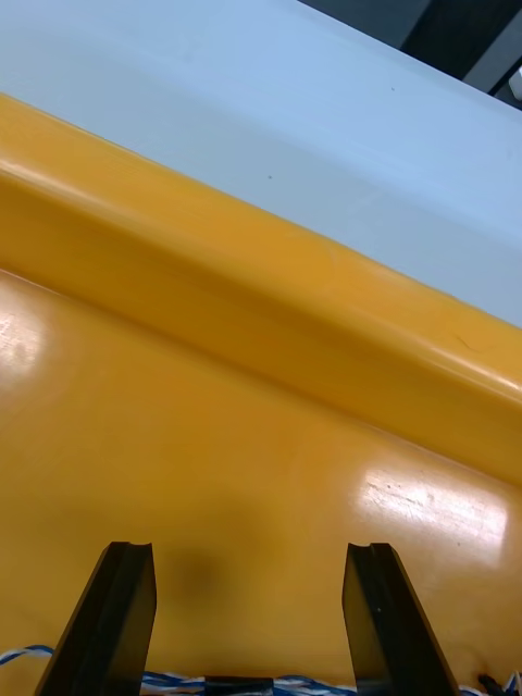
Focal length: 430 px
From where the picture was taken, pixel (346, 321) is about 8.1 centimeters away.
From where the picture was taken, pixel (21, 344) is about 13.2 centimeters away.
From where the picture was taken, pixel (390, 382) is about 9.9 centimeters away.
